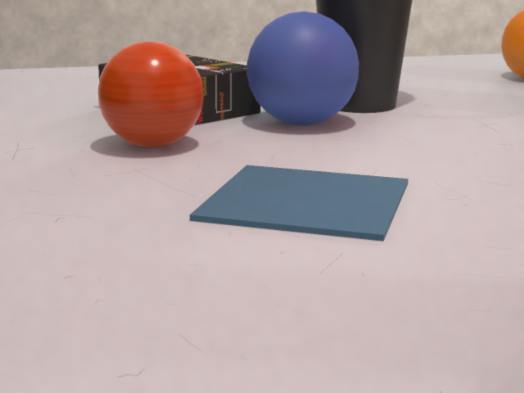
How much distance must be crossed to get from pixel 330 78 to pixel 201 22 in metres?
2.713

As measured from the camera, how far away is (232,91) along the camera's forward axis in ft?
1.719

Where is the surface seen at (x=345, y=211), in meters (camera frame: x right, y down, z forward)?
(0.035, 0.006, 0.349)

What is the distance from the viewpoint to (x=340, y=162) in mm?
432

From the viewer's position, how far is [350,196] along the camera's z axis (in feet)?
1.210

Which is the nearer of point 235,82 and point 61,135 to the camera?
point 61,135

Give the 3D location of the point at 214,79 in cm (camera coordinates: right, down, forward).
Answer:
(-2.9, -7.1, 51.2)

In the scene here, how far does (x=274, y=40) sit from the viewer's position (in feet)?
1.577

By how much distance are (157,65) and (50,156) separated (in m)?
0.074

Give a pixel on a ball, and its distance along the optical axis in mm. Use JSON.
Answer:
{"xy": [303, 68], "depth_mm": 474}

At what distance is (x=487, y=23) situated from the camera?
3.224 m

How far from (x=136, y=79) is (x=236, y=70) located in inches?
4.35

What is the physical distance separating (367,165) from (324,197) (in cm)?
6.8

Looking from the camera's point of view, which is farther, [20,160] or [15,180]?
[20,160]

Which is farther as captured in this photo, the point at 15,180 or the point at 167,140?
the point at 167,140

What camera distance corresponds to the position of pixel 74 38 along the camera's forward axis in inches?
121.53

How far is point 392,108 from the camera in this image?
55.9 cm

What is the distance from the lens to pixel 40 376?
22.4cm
